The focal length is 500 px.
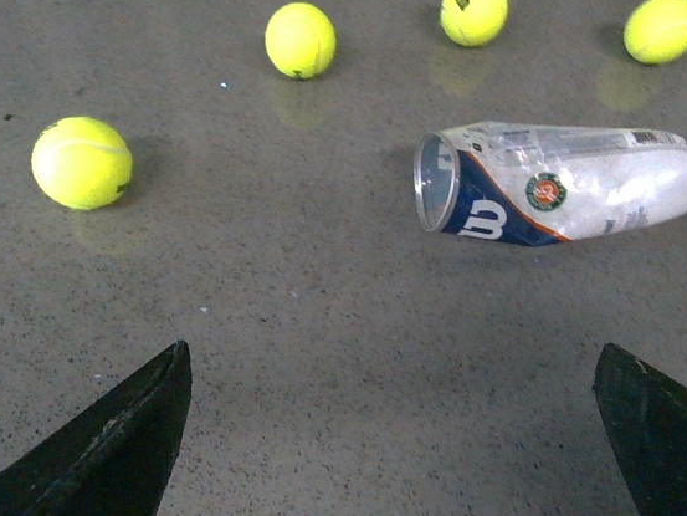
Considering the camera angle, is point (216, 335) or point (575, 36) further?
point (575, 36)

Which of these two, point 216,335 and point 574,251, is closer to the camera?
point 216,335

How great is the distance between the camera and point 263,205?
38.9 cm

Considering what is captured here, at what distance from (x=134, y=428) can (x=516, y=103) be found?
490 millimetres

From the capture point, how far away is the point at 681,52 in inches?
20.48

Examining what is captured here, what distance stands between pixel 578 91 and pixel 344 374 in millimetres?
392

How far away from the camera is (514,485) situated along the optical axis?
0.279m

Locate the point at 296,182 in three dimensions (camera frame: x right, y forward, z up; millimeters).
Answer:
(-39, 407, 62)

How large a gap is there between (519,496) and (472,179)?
189 mm

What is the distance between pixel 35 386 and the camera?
0.967 ft

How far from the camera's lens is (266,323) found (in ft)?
1.081

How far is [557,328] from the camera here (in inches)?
13.54

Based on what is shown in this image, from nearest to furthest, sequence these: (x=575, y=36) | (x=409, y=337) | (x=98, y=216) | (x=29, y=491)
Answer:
(x=29, y=491), (x=409, y=337), (x=98, y=216), (x=575, y=36)

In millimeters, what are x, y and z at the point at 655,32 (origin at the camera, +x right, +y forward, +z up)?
(319, 503, 230)

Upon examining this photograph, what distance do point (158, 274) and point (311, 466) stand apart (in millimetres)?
169

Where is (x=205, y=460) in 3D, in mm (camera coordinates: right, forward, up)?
(-77, 276, -114)

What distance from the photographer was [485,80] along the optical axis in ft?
1.655

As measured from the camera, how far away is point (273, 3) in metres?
0.567

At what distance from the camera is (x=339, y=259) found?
14.32 inches

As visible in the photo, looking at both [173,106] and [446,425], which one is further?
[173,106]

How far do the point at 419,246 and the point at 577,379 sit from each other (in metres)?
0.140

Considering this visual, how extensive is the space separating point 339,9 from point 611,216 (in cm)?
39.4

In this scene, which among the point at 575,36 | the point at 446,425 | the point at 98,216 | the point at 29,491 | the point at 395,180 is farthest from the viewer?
the point at 575,36
